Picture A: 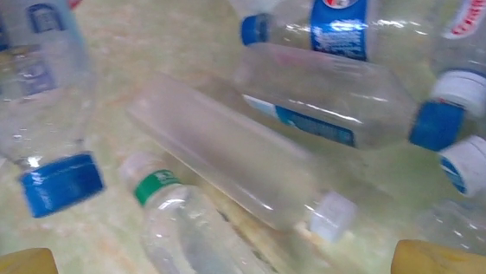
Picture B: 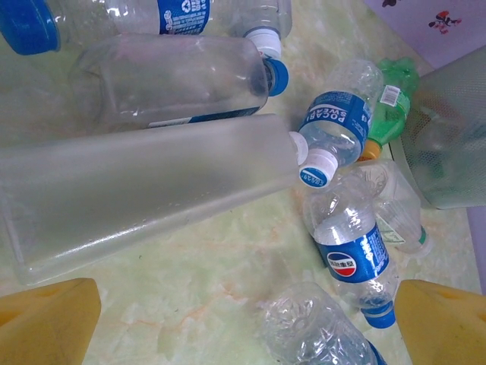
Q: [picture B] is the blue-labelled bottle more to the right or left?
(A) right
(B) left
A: A
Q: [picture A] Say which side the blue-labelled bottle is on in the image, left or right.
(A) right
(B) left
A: B
